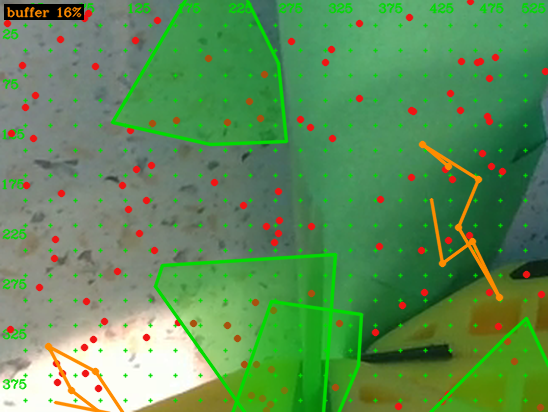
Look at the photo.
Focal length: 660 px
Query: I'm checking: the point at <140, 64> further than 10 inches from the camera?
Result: No
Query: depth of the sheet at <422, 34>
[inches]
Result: 4.7 inches
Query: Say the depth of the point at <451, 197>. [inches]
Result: 5.3 inches
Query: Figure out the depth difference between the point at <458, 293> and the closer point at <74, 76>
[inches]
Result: 1.1 inches
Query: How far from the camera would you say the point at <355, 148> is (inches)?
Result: 4.8 inches
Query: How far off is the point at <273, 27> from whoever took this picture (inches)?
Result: 4.7 inches
